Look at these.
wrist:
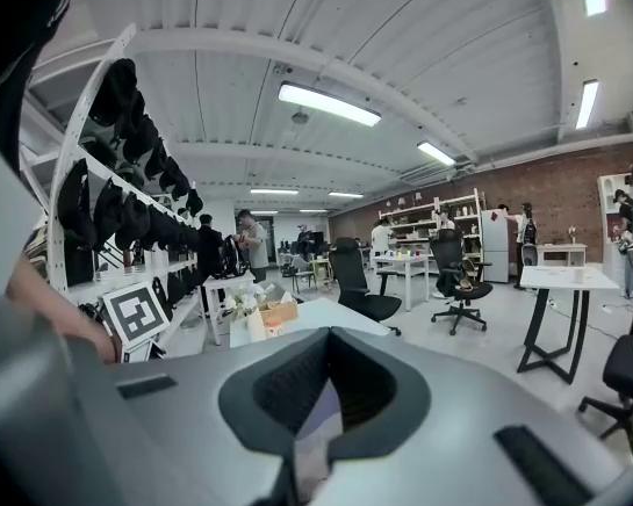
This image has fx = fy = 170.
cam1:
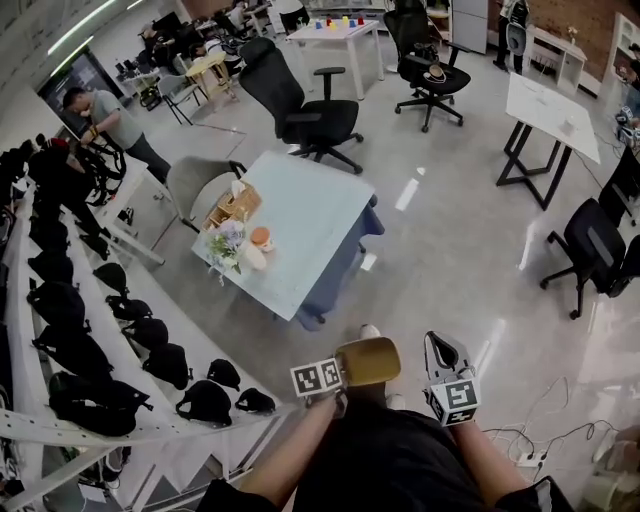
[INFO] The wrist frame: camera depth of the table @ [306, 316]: 111 cm
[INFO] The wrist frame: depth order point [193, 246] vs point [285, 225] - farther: point [285, 225]
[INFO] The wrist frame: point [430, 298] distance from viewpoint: 263 cm
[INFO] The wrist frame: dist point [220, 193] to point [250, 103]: 353 cm
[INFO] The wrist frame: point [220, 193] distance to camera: 470 cm
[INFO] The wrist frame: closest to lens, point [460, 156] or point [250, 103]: point [250, 103]
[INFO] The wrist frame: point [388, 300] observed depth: 176 cm
